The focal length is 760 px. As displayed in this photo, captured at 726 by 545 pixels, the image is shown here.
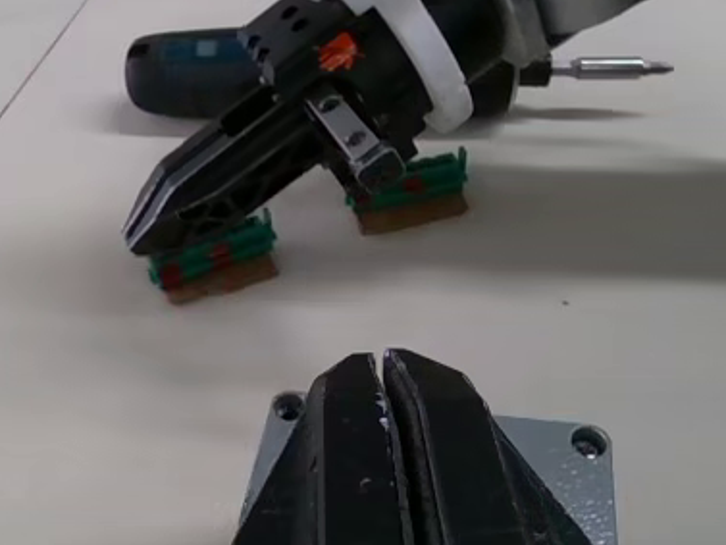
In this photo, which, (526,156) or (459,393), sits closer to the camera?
(459,393)

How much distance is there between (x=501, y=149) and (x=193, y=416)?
180 millimetres

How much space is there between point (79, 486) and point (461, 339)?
0.133m

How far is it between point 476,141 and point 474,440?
0.281 meters

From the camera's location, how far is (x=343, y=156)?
25.5 cm

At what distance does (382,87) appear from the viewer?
25.0 cm

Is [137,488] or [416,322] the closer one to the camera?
[137,488]

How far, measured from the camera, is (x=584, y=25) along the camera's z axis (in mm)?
259

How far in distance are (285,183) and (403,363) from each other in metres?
0.193

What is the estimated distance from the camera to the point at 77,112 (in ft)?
1.209

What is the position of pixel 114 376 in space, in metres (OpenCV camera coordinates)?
(-0.085, 0.036, 0.253)

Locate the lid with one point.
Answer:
(551,482)

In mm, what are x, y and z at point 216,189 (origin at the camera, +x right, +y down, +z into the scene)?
(-51, -29, 262)

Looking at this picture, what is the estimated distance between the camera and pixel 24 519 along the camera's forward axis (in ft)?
0.709

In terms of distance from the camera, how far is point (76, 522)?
215 millimetres

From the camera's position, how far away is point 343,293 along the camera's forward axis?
278 mm

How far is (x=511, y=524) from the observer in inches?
2.50

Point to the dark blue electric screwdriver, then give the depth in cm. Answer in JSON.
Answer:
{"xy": [197, 68], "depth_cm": 33.8}

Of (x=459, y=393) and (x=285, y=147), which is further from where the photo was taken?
(x=285, y=147)
